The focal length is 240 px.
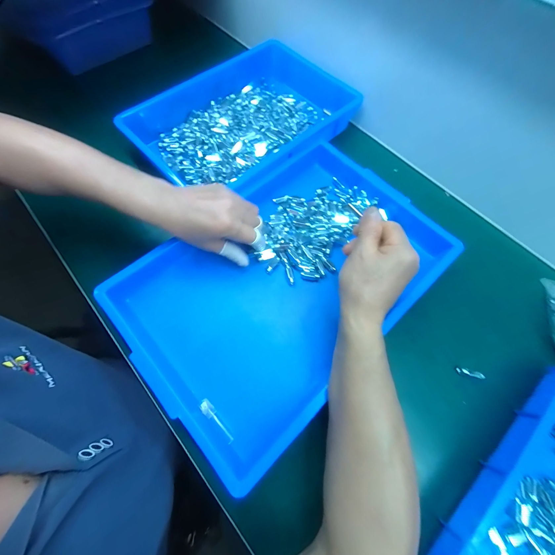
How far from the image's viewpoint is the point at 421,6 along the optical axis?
347 mm

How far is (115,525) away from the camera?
180 mm

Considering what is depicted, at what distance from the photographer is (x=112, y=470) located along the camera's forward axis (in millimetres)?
211

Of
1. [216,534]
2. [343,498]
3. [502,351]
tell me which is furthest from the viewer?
[216,534]

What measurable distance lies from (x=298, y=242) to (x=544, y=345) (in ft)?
1.230

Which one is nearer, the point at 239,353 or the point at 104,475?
the point at 104,475

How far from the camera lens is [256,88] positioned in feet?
1.657

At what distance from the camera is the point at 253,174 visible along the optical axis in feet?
1.198

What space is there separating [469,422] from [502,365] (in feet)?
0.300

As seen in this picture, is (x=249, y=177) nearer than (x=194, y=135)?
Yes

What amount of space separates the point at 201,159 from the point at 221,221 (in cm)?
20.2

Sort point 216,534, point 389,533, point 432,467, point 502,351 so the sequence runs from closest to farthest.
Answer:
point 389,533 → point 432,467 → point 502,351 → point 216,534

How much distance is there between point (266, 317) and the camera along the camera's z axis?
0.348 metres

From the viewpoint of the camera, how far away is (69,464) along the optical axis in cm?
18.6

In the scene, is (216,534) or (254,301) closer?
(254,301)

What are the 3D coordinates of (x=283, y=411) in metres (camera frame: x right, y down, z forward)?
(0.007, 0.153, 0.278)

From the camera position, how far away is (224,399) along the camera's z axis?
301 millimetres

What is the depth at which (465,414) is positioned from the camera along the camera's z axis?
12.17 inches

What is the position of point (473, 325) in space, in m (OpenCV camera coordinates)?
(0.288, 0.071, 0.357)

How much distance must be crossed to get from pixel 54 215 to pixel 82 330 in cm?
26.0

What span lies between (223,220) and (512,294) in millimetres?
448

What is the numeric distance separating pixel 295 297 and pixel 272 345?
76 mm

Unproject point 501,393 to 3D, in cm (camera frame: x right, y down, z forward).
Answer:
(28.9, 15.0, 31.4)
